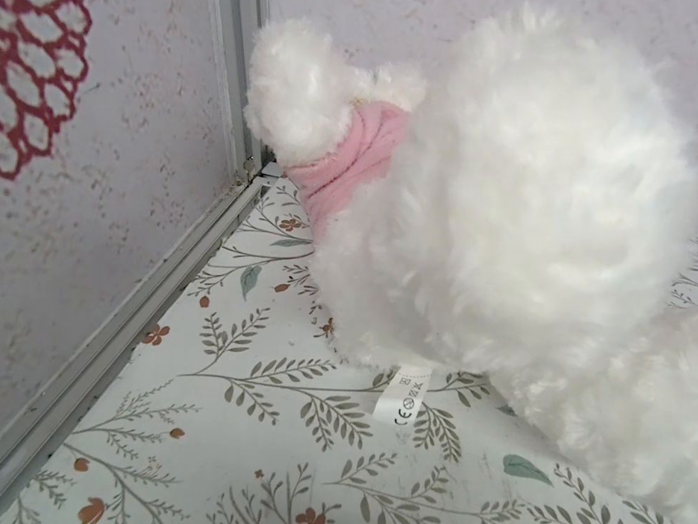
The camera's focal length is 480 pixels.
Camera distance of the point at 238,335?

283 mm

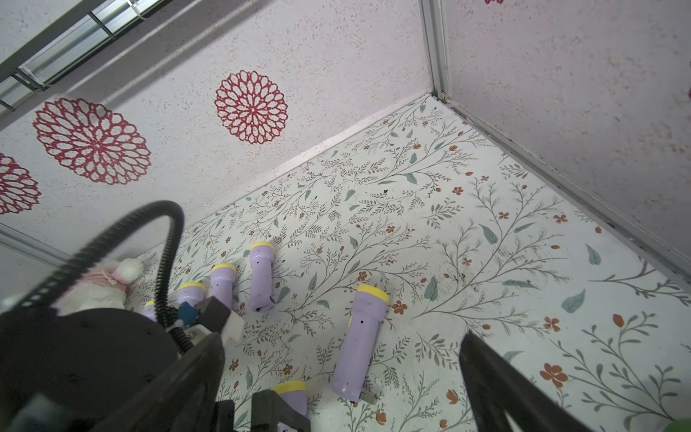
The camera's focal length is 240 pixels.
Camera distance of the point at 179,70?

527 mm

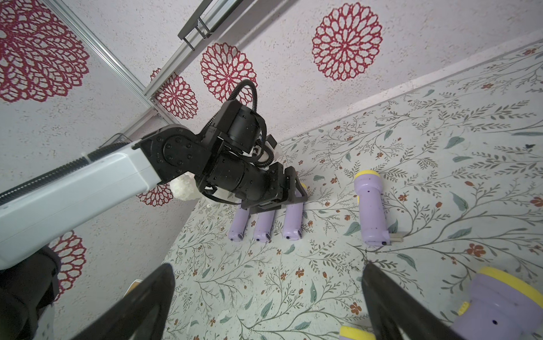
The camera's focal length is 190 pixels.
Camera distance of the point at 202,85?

707 mm

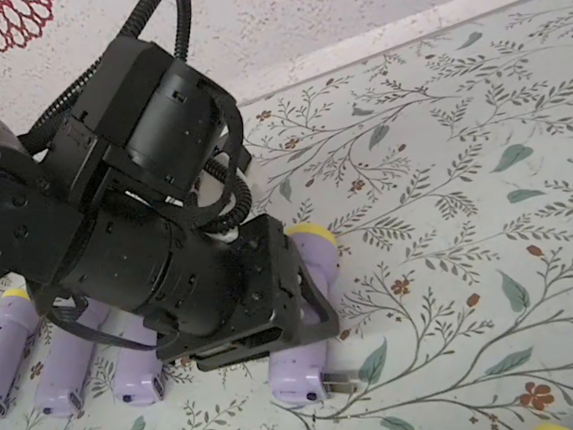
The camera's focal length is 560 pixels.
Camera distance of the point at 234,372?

432 mm

